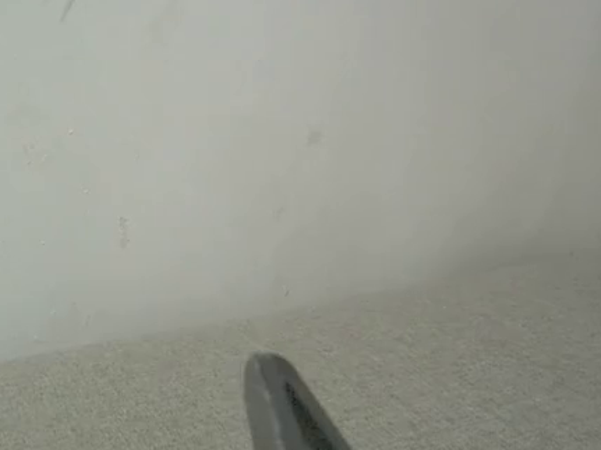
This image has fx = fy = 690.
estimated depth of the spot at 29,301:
39 cm
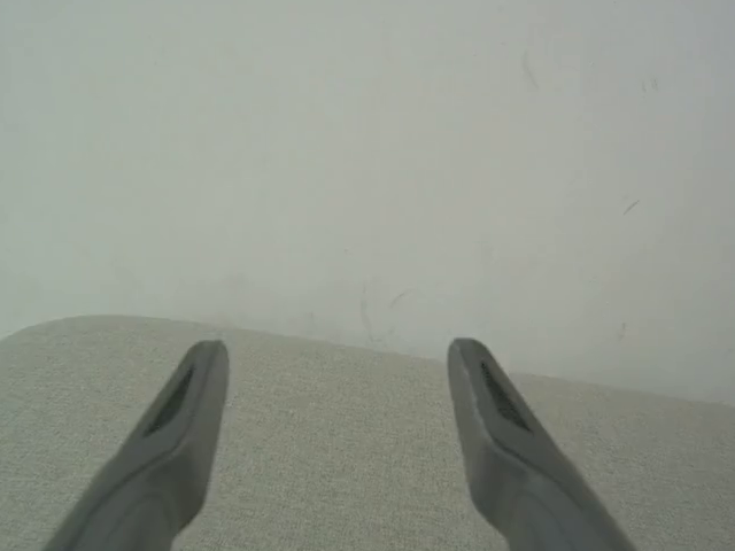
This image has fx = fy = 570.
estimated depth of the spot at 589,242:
54 cm
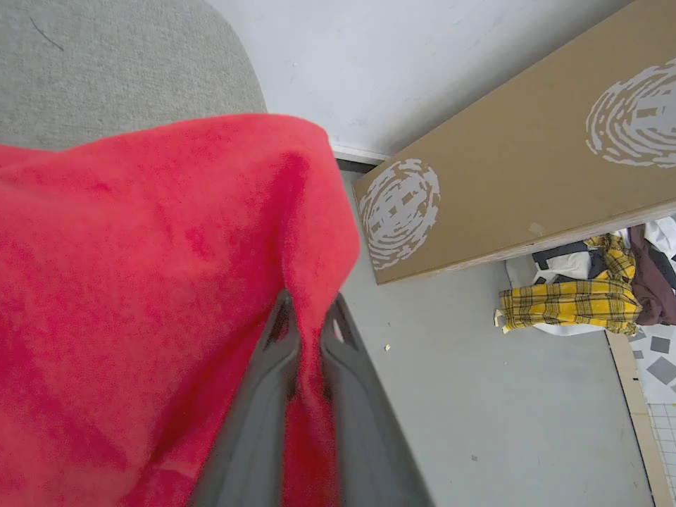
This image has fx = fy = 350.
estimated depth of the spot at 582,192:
44 cm
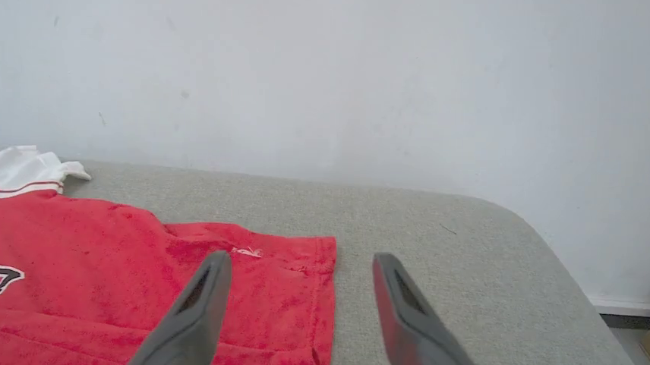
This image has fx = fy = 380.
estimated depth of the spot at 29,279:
25 cm
